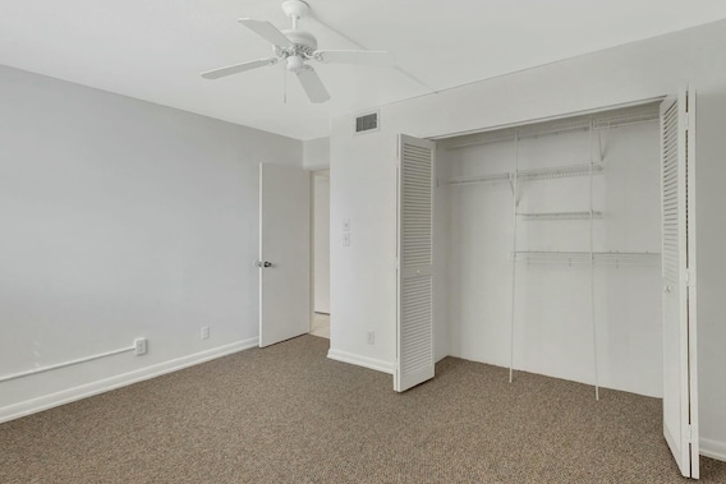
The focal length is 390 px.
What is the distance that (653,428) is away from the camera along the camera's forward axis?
8.59 ft

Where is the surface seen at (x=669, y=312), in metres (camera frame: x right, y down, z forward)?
(1.83, 0.42, 2.35)

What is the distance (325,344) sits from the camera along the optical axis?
457 centimetres

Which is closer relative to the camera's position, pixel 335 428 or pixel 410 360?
pixel 335 428

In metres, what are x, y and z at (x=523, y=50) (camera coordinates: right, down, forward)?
(1.08, -1.29, 2.59)

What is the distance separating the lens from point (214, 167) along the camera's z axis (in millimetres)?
4059

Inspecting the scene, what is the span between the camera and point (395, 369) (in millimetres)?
3244

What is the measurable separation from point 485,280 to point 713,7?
2.52m

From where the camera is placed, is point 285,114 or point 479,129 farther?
point 285,114

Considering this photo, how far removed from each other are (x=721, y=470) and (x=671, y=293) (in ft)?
3.27

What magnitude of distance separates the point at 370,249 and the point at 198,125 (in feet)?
7.08

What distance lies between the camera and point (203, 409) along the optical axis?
294cm

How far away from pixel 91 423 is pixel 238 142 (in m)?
2.90

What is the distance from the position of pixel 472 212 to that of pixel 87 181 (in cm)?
346

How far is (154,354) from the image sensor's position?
3.61 m

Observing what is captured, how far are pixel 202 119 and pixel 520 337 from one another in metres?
3.82

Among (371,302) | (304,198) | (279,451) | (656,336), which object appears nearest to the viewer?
(279,451)

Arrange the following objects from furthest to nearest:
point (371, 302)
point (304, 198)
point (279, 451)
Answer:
point (304, 198) > point (371, 302) > point (279, 451)

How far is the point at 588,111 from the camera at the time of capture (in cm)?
271

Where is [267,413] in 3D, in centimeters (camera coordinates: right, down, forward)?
(-71, 126, 287)

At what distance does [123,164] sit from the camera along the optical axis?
335 centimetres

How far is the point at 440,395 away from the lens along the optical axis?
317cm
